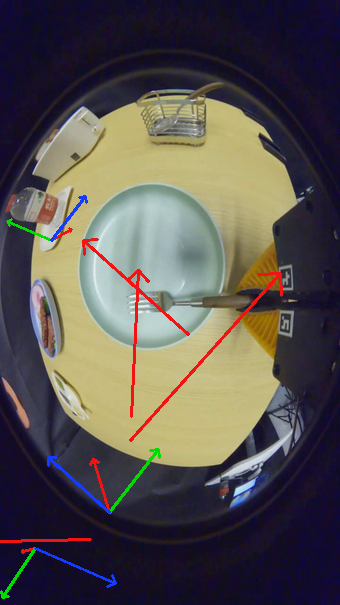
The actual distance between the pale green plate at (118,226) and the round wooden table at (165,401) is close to 11 in.
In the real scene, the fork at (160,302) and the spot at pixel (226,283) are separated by 4 in, point to point.
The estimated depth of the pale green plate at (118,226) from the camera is 7 in.
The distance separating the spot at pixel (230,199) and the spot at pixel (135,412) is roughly 16 in.
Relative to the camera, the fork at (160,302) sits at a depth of 7 in.
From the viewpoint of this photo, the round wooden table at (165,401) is 8 in away.
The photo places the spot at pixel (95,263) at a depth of 7 in.
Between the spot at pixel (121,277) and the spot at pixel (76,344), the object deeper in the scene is the spot at pixel (76,344).
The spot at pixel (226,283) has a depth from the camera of 7 in.
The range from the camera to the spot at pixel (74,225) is 8 in.
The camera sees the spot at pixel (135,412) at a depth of 9 in.
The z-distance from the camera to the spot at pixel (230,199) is 6 in.
